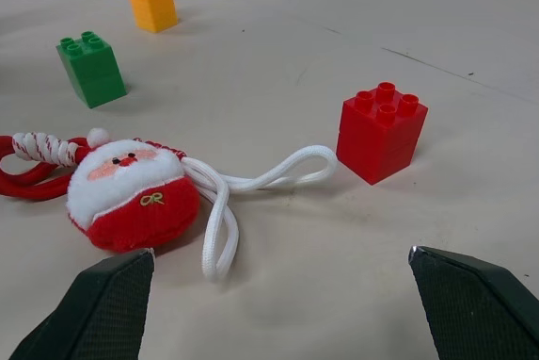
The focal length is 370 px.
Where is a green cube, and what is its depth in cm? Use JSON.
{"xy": [87, 57], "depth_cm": 24.9}
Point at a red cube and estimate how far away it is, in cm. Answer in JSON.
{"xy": [382, 120], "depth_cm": 17.6}
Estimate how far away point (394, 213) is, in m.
0.18
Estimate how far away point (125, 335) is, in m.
0.08
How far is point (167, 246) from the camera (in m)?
0.17
